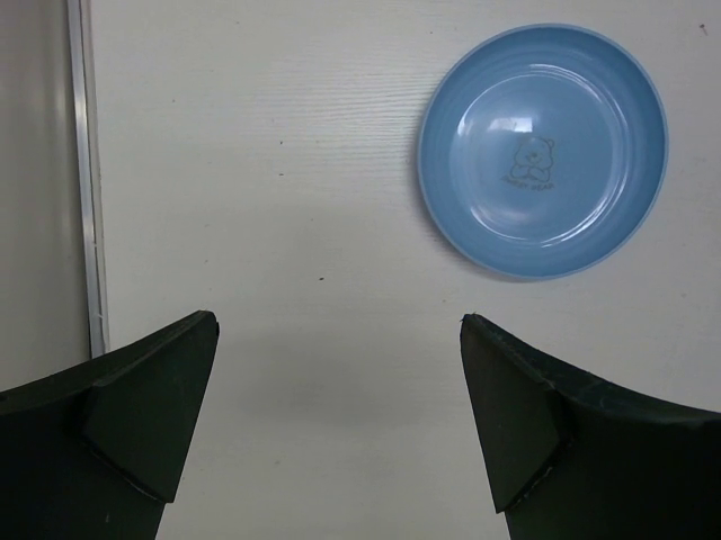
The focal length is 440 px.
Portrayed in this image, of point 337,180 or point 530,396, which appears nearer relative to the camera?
point 530,396

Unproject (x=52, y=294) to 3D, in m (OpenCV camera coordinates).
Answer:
(-0.276, 0.018, 0.403)

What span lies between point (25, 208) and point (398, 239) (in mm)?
327

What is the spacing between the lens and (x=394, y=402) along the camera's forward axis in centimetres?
40.7

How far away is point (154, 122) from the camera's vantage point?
37.4 cm

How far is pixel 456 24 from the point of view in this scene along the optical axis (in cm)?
35.9

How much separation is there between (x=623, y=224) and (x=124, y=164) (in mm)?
426

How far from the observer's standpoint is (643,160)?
0.358 meters

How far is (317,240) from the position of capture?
1.268ft

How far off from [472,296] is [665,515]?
341 mm

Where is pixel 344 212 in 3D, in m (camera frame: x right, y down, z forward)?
(-0.007, -0.054, 0.382)

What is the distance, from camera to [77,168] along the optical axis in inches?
15.41

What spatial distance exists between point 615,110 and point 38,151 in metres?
0.491

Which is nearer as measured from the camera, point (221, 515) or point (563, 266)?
point (563, 266)

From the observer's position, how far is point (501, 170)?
1.220ft

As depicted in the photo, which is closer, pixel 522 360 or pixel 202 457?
pixel 522 360

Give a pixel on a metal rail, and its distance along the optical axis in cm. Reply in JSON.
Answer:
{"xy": [85, 169], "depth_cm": 38.6}

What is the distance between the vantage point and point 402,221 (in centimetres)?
38.3
